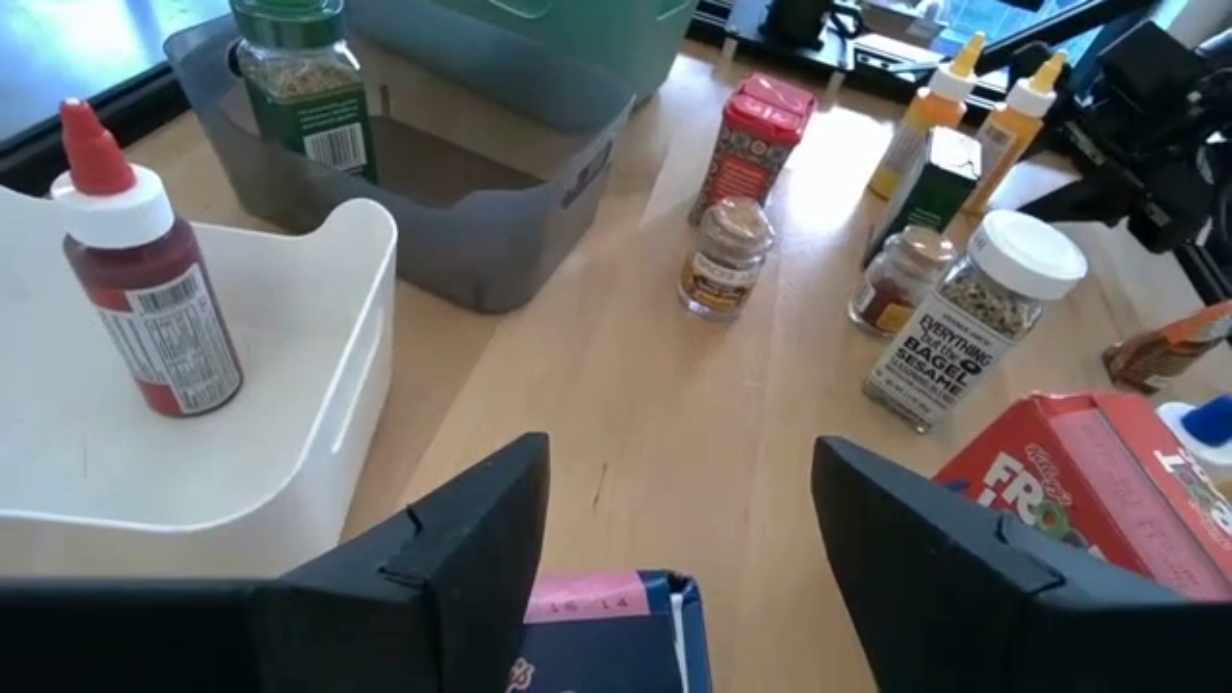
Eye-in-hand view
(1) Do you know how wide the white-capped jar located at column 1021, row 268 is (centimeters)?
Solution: 4.0
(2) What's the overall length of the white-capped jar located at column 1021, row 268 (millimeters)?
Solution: 109
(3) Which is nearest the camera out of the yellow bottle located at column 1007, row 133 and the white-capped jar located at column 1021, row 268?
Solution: white-capped jar
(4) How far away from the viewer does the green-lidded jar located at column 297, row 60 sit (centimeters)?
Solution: 27.4
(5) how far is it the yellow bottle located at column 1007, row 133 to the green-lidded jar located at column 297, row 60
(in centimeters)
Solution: 45.3
